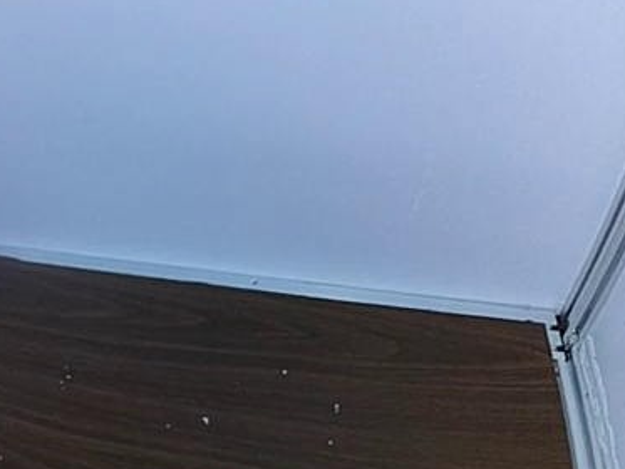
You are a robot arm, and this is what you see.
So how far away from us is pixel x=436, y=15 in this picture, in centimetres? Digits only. 42.6
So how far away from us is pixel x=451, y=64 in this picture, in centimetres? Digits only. 44.9
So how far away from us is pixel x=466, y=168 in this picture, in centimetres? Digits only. 50.7
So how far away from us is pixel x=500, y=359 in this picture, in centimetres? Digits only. 53.4
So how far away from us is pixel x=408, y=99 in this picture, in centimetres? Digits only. 47.2
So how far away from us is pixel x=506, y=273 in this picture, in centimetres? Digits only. 57.6
